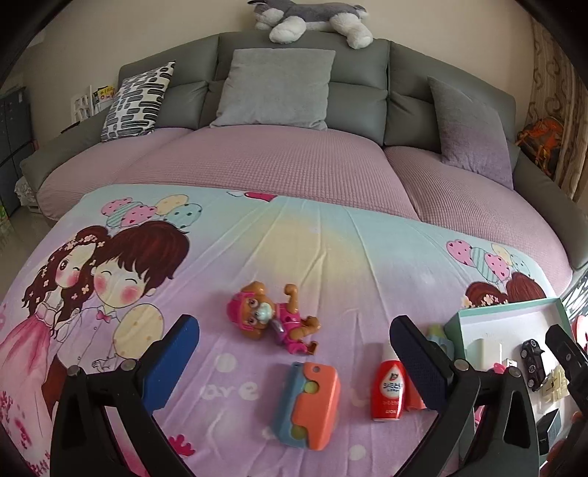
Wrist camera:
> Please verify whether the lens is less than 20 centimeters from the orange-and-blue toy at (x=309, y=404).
yes
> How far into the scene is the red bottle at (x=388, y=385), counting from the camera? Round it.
14 centimeters
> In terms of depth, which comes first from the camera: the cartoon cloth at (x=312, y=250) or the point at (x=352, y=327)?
the point at (x=352, y=327)
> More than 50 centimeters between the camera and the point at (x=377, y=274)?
no
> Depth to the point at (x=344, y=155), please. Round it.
52 centimeters
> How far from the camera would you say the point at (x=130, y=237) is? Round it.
26 centimeters
